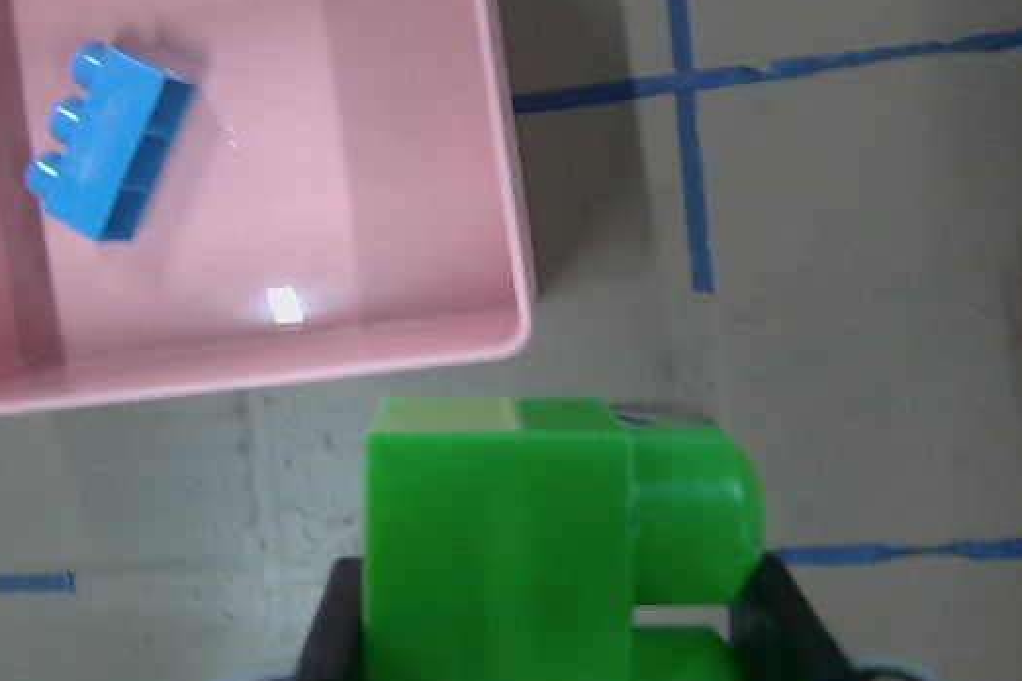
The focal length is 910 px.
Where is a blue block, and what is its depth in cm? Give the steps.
Location: (94, 184)
Endpoints: (70, 225), (140, 61)
Size in the image = √((140 - 70)² + (225 - 61)²) = 178 px
True size ≈ 9.3 cm
Distance from the camera = focal length · true size / size in the image = 910 · 9.3 / 178 = 47.5 cm
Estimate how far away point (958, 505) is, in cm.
44.0
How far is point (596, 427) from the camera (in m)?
0.135
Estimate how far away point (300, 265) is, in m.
0.492
